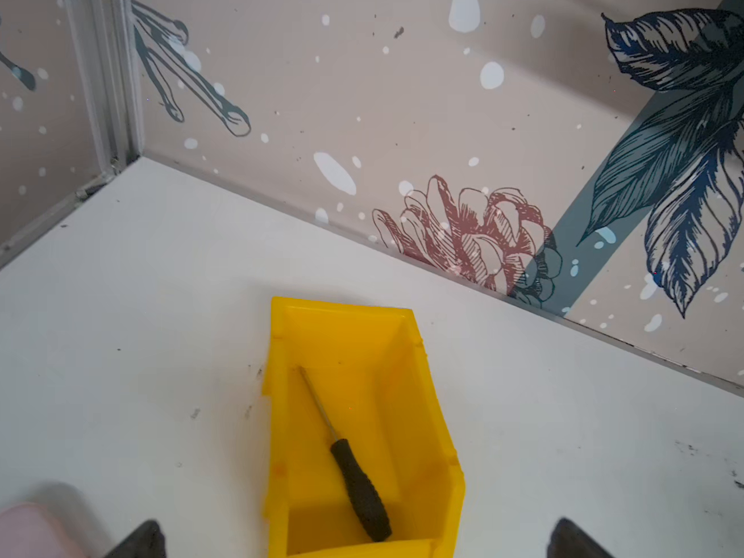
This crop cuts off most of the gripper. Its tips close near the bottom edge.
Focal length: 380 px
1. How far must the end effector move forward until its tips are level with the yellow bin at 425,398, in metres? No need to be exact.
Around 0.16 metres to go.
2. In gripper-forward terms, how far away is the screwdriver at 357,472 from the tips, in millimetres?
It's 151 millimetres.
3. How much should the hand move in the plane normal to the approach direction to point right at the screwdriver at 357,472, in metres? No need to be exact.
Go 0.01 metres to the right and 0.14 metres down.
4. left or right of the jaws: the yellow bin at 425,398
Right!
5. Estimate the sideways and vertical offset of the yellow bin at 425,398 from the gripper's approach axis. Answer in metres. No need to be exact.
To center the yellow bin at 425,398 on the tool axis, the gripper moves 0.06 metres to the right and 0.09 metres down.
